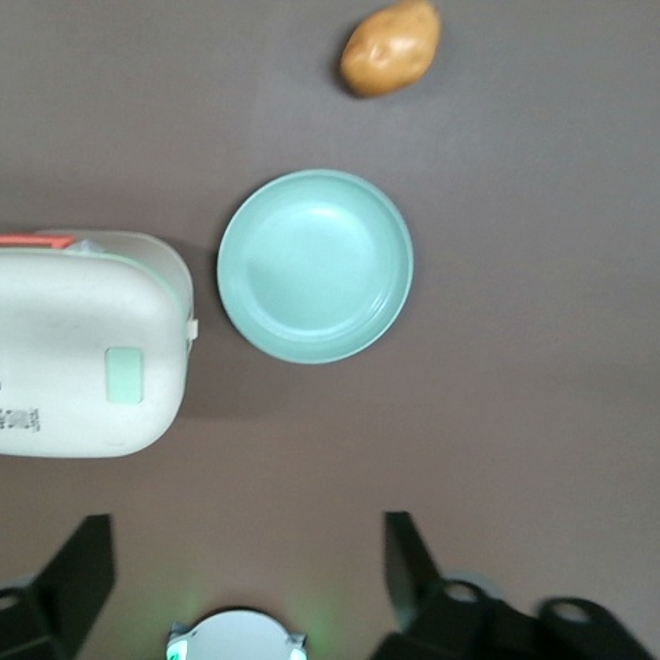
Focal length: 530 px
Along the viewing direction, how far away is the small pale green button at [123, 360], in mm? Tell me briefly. Measured from the camera, the small pale green button at [123, 360] is 387 mm away.
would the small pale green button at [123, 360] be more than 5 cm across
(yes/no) No.
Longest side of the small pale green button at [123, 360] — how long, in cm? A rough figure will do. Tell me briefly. The longest side of the small pale green button at [123, 360] is approximately 4 cm.
